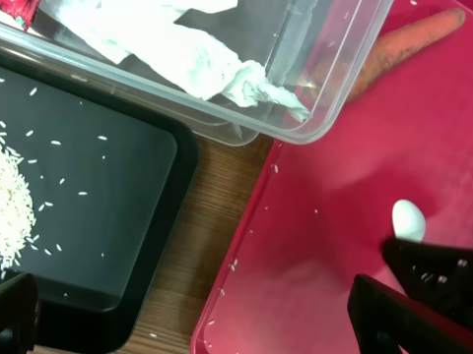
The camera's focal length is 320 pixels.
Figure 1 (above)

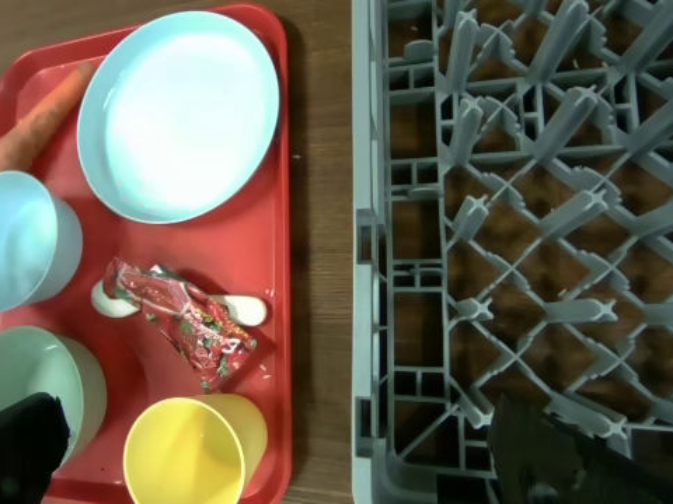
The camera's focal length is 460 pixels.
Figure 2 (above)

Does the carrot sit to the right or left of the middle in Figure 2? Left
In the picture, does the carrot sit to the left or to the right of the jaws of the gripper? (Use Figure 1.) Right
